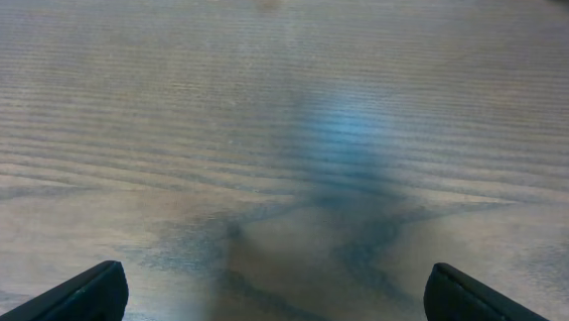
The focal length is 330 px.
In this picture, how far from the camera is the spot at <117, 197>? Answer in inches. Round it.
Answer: 8 inches.
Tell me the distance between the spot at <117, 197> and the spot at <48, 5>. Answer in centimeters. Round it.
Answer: Straight line: 19 centimeters.
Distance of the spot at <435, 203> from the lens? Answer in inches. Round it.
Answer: Depth: 8 inches.
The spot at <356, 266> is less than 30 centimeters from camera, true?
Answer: yes
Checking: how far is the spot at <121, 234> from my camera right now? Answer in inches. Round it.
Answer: 7 inches, roughly.
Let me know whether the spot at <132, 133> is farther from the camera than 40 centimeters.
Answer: no
